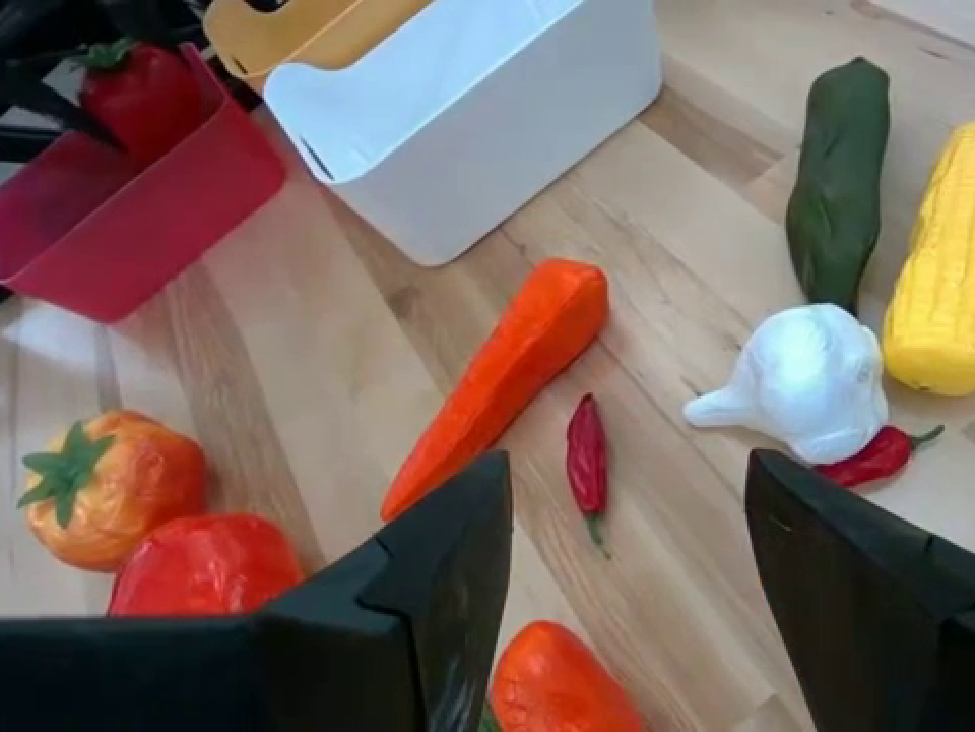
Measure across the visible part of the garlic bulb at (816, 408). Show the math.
Actual size ≈ 5.2 cm
Endpoints: (745, 344), (861, 449)
Size in pixels = √((861 - 745)² + (449 - 344)²) = 156 px
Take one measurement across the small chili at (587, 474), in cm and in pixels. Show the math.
Actual size ≈ 5.5 cm
Endpoints: (587, 395), (587, 523)
Size in pixels = 523 - 395 = 128 px
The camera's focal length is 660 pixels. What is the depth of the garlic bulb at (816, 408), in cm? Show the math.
Depth = focal length × actual size / size in pixels = 660 × 5.2 / 156 = 22.0 cm
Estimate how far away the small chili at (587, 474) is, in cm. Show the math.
Depth = focal length × actual size / size in pixels = 660 × 5.5 / 128 = 28.4 cm
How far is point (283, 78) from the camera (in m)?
0.376
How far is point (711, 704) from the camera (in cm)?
22.4
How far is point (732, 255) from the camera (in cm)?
30.8
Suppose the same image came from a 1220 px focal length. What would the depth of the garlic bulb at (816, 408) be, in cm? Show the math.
Depth = focal length × actual size / size in pixels = 1220 × 5.2 / 156 = 40.7 cm
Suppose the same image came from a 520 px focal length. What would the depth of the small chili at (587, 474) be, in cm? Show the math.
Depth = focal length × actual size / size in pixels = 520 × 5.5 / 128 = 22.3 cm
